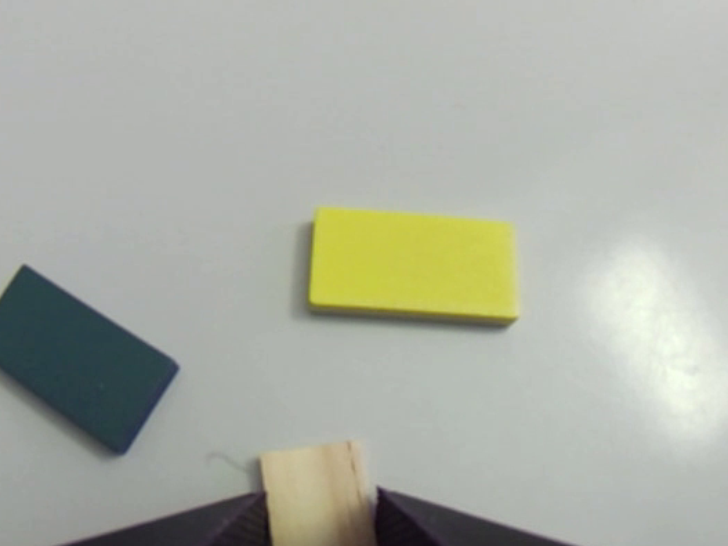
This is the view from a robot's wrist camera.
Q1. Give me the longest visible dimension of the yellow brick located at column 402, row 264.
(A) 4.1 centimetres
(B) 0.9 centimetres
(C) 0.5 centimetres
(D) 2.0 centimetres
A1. A

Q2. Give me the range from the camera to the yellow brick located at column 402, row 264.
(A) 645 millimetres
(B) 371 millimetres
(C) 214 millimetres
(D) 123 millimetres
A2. D

